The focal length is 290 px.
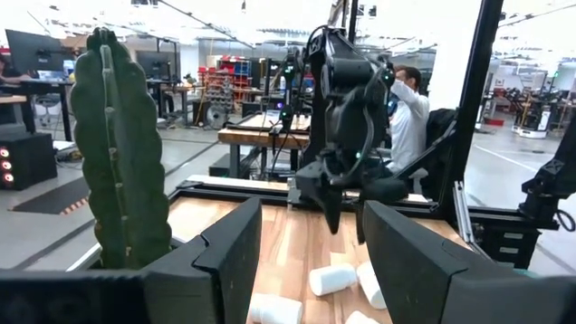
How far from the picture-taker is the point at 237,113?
6.04m

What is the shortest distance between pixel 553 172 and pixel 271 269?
2.340 feet

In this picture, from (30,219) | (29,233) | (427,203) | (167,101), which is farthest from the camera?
(167,101)

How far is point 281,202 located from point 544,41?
625.0 cm

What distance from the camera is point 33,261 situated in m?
1.87

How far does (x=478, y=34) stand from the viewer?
2.134ft

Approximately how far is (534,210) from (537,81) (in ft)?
19.80

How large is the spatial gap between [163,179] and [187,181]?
2.067 feet

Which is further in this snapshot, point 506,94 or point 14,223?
point 506,94

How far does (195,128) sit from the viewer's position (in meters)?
6.22

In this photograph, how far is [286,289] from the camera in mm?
484

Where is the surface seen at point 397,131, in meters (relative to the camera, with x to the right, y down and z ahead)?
(0.835, -0.232, 2.239)

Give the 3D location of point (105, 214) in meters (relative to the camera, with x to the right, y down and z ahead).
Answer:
(-0.165, 0.047, 0.264)

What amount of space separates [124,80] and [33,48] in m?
4.74

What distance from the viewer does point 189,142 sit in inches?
201.29

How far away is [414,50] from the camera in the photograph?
5.01 meters

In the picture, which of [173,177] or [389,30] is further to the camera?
[389,30]

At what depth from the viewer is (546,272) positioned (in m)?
2.04

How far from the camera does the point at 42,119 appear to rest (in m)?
4.18

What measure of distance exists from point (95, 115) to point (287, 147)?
5.267 ft

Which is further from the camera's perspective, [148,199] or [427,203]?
[427,203]

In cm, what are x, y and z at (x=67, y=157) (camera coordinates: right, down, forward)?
(-282.3, -6.4, 373.9)

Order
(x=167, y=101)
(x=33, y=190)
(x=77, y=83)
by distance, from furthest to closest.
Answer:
1. (x=167, y=101)
2. (x=33, y=190)
3. (x=77, y=83)
